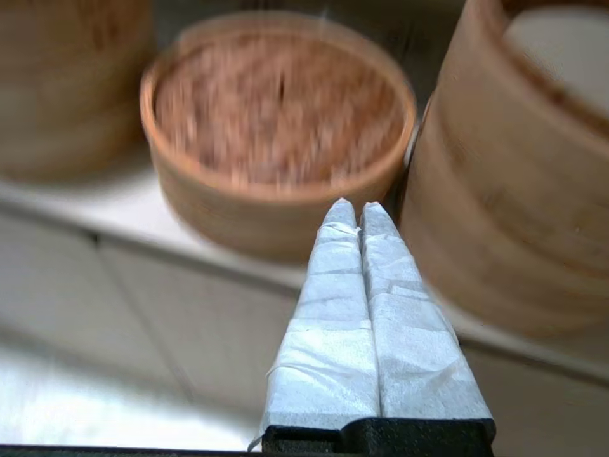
<question>How far is the shallow steamer seen at (257, 218) from where the picture was taken, in millimetres? Just the number.</question>
<answer>381</answer>
<question>Pick the farther one: the lid seen at (276, 108) or point (177, 18).</question>
<answer>point (177, 18)</answer>
<question>Say the depth of point (115, 407). Report lengths in millimetres. Just the number.</question>
<answer>1028</answer>
